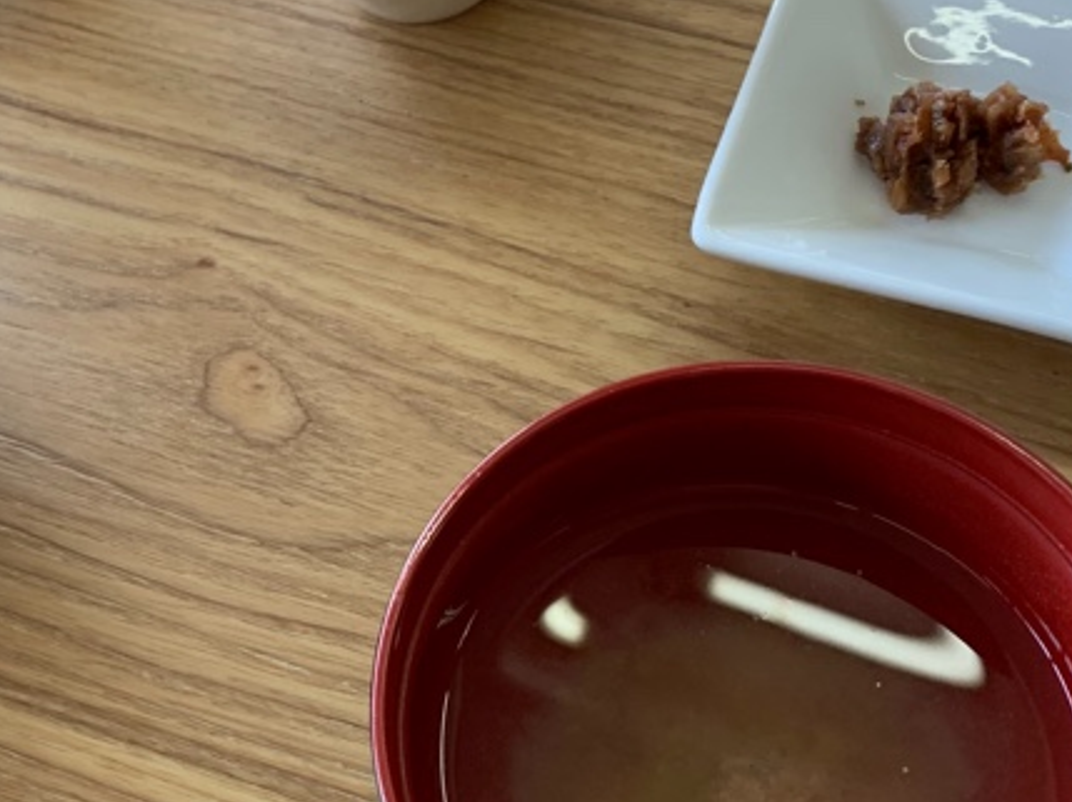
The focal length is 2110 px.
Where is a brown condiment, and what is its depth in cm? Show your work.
Location: (958, 146)
Edges: (860, 156), (1058, 136)
Span in pixels = √((1058 - 860)² + (156 - 136)²) = 199 px
Real span ≈ 3.3 cm
Distance = focal length · real span / span in pixels = 2110 · 3.3 / 199 = 35.0 cm
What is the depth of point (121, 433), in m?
0.350
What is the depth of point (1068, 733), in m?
0.302
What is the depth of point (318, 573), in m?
0.335
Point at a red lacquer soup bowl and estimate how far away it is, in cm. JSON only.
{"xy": [783, 740], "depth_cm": 31.0}
